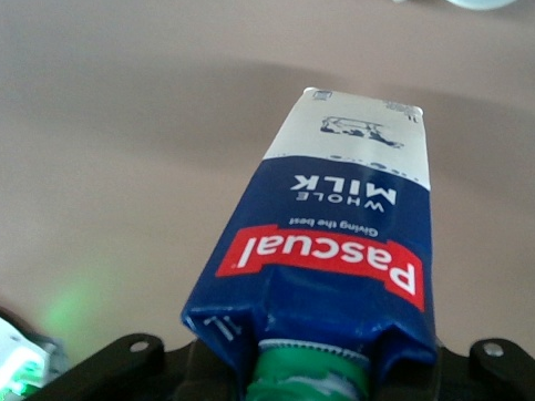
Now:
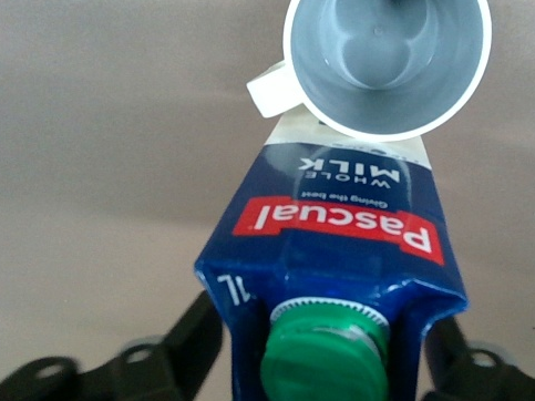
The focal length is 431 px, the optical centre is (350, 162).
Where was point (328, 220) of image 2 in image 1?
moved
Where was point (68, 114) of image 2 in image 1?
[217, 10]
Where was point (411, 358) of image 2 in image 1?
moved
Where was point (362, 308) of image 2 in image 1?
moved
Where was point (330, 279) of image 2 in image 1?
moved
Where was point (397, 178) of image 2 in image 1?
moved
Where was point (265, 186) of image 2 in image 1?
moved
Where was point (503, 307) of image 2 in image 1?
out of view
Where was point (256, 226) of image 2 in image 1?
moved
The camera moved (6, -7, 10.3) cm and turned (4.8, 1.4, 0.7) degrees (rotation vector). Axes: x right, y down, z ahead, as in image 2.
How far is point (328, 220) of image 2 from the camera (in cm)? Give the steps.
Match in image 1: it moved, so can't triangulate
Depth: about 12.6 cm
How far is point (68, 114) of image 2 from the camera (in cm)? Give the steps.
Match in image 1: (217, 10)
Lens distortion: small
Corrected for the turn = (217, 10) rotated by (-4.8, -1.4, -0.7) degrees = (207, 50)
Disparity in x = 207 - 68 = 139 px
Pixels from centre = 207 - 350 = -143 px
Depth = (focal length * move right - pixels from centre * move ahead) / disparity = (431 * 6 - (-143) * 10.3) / 139 = (2586 - (-1472.9)) / 139 = 4058.9 / 139 = 29.2 cm
